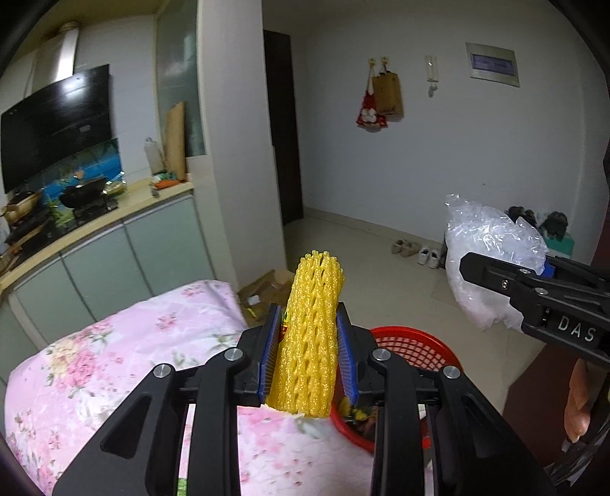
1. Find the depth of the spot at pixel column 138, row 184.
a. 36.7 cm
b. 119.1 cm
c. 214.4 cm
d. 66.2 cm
b. 119.1 cm
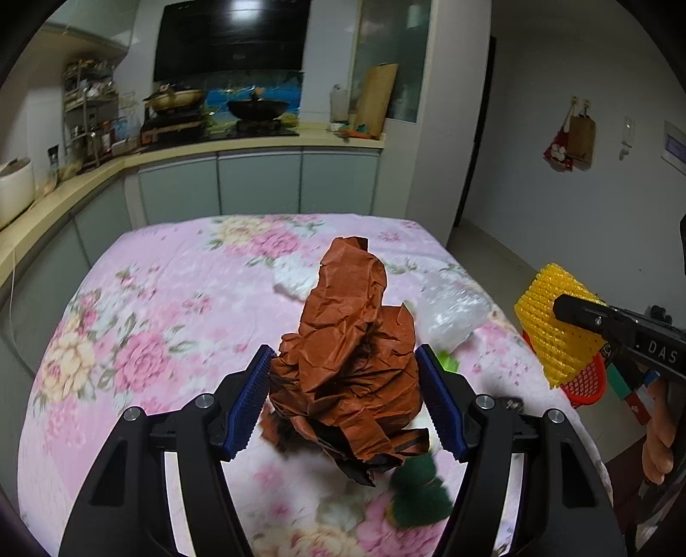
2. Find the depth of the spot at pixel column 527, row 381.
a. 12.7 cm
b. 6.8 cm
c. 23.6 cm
c. 23.6 cm
